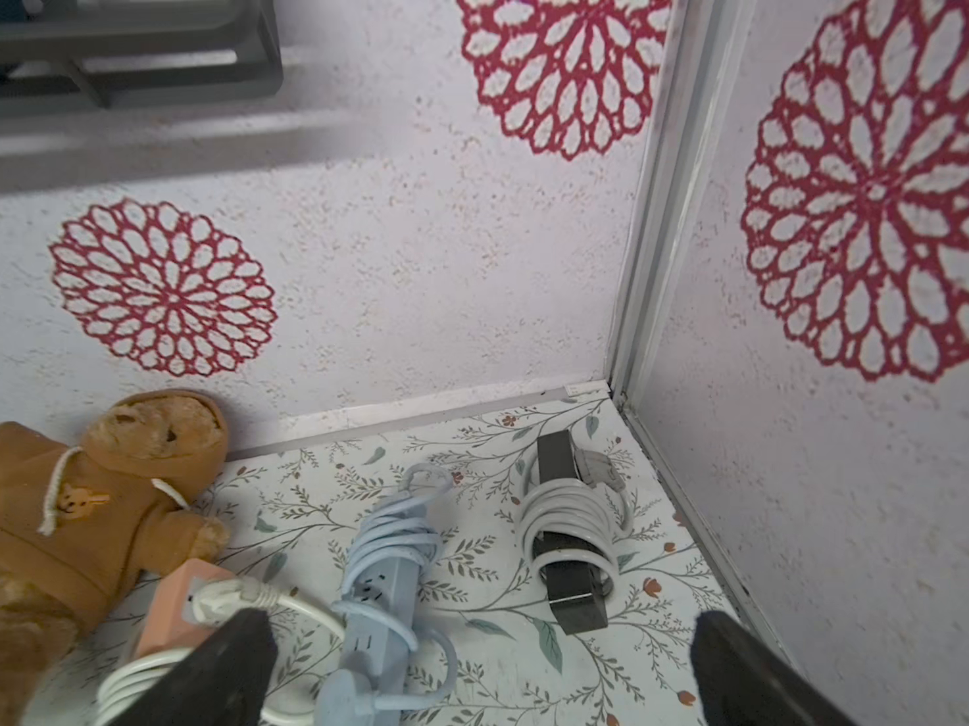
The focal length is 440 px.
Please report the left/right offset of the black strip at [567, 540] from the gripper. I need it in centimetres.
Approximately 6.1 centimetres to the right.
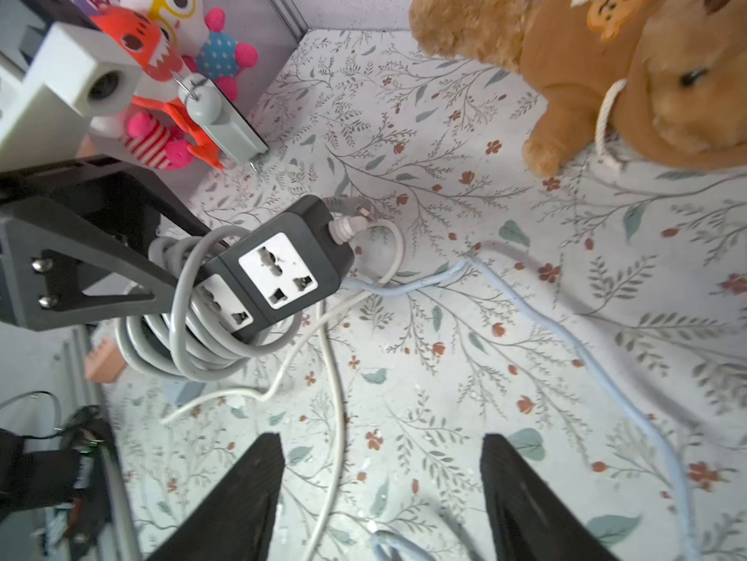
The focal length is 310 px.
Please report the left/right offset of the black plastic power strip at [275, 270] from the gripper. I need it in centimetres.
Approximately 6.0 centimetres to the left.
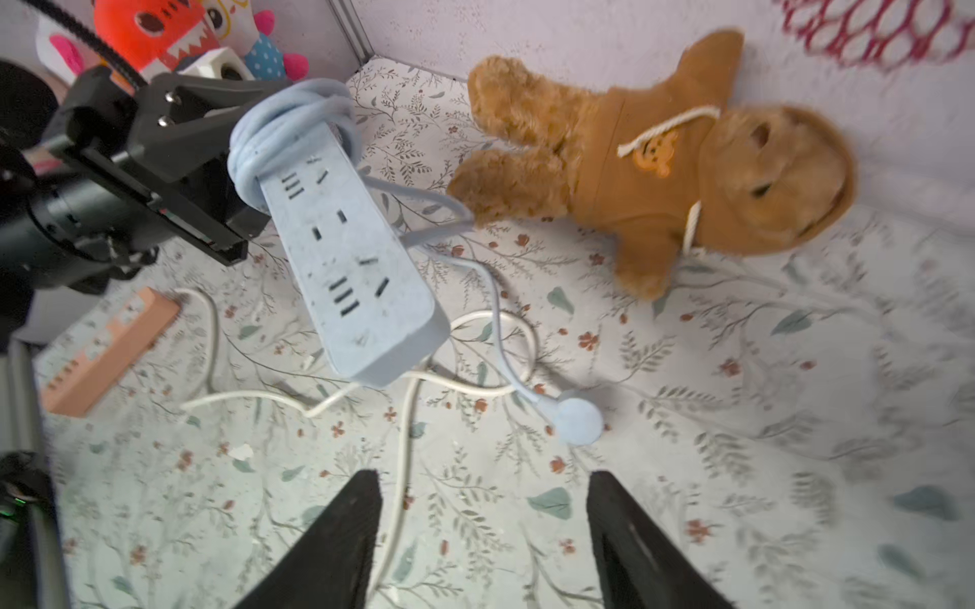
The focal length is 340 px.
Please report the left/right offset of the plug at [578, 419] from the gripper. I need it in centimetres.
Approximately 7.1 centimetres to the right.
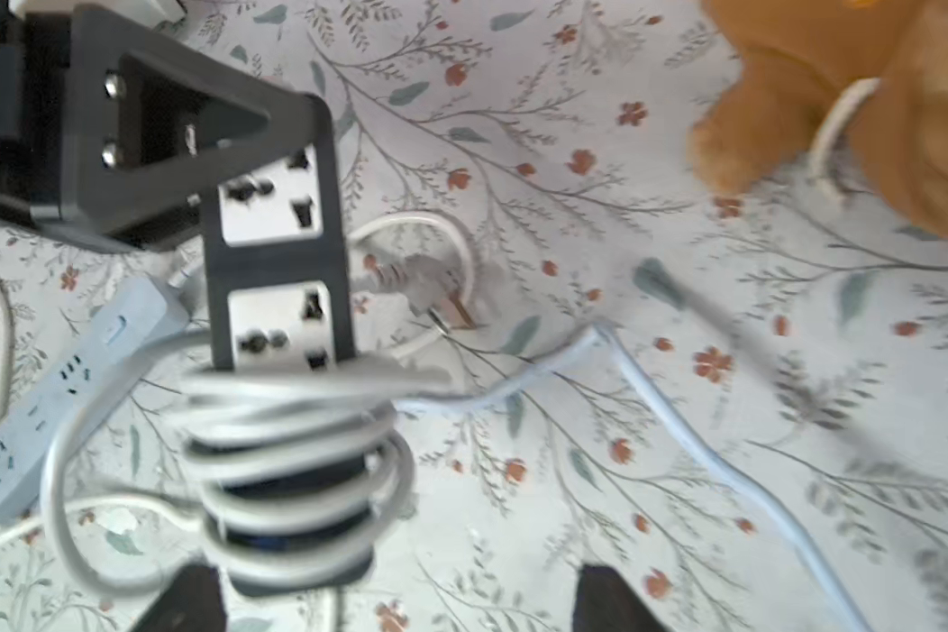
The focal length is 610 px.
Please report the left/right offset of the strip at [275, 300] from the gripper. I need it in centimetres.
Approximately 4.2 centimetres to the left.
